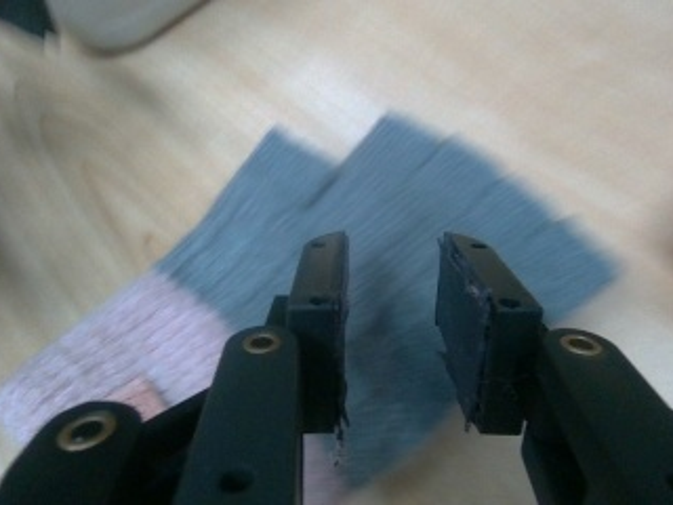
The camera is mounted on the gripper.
[request] What's the spatial distance between pixel x=158, y=386 and pixel x=608, y=289 in centimeters?
[reply] About 15.1 centimeters
[request] What's the spatial distance between pixel x=564, y=156 and pixel x=188, y=375 in centimeters?
[reply] About 15.7 centimeters
[request] What's the spatial distance between pixel x=22, y=120 and pixel x=282, y=152 in centimeters?
[reply] About 12.5 centimeters
[request] How far is pixel x=158, y=386 from where the picture was taken in centimeters?
[reply] About 15.0 centimeters
[request] I want to know how far pixel x=238, y=217 is from the camera. (in centimeters)
[reply] About 17.0 centimeters
